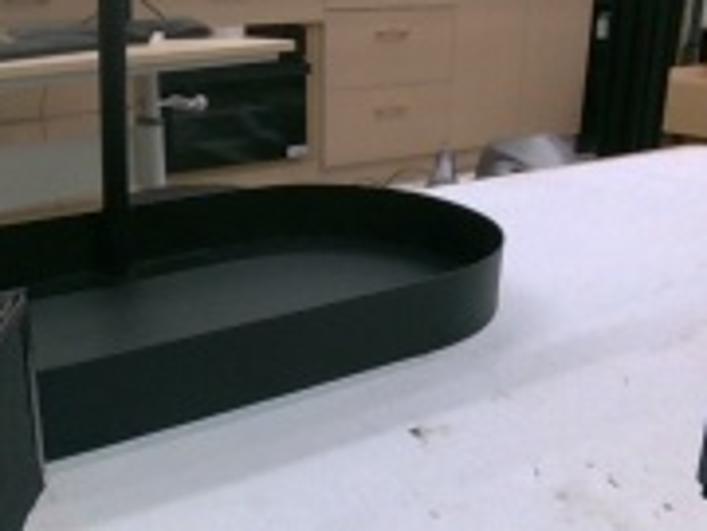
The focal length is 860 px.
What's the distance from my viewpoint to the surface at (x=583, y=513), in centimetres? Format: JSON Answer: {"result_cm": 23.3}
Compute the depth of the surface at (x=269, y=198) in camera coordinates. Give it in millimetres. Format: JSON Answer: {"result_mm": 444}
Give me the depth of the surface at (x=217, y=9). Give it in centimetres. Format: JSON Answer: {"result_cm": 278.8}
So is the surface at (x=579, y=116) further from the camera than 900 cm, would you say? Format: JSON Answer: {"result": false}
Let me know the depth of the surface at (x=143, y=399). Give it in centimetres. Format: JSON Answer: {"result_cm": 26.0}
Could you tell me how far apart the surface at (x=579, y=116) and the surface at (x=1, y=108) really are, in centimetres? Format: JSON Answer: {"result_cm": 254.5}
